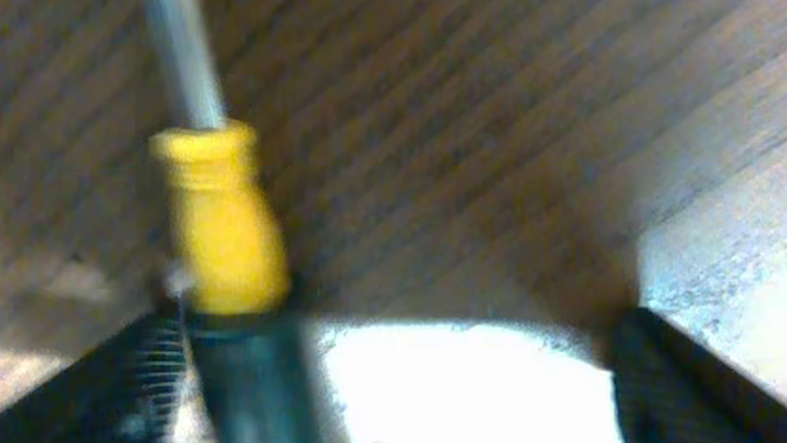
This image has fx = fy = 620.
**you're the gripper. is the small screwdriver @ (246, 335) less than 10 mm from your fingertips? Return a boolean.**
false

